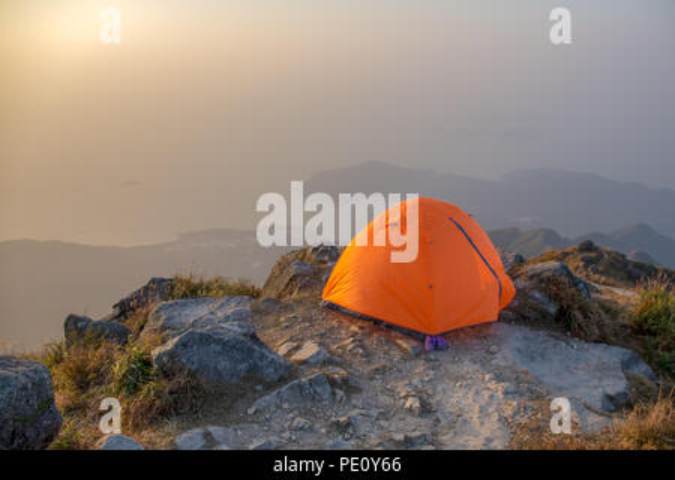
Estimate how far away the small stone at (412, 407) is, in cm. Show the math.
Opposite edges: (414, 396), (414, 415)
Real size ≈ 29.2 cm
Apparent size = 415 - 396 = 19 px
Focal length ≈ 430 px
Distance = focal length × real size / apparent size = 430 × 29.2 / 19 = 660.8 cm
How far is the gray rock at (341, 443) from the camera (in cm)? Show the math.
Opposite edges: (325, 446), (353, 446)
Real size ≈ 37.4 cm
Apparent size = 353 - 325 = 28 px
Distance = focal length × real size / apparent size = 430 × 37.4 / 28 = 574.4 cm
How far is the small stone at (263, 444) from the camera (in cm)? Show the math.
Opposite edges: (249, 446), (277, 446)
Real size ≈ 35.1 cm
Apparent size = 277 - 249 = 28 px
Distance = focal length × real size / apparent size = 430 × 35.1 / 28 = 539.0 cm
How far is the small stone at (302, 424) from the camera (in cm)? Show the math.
Opposite edges: (291, 424), (312, 424)
Real size ≈ 28.8 cm
Apparent size = 312 - 291 = 21 px
Distance = focal length × real size / apparent size = 430 × 28.8 / 21 = 589.7 cm
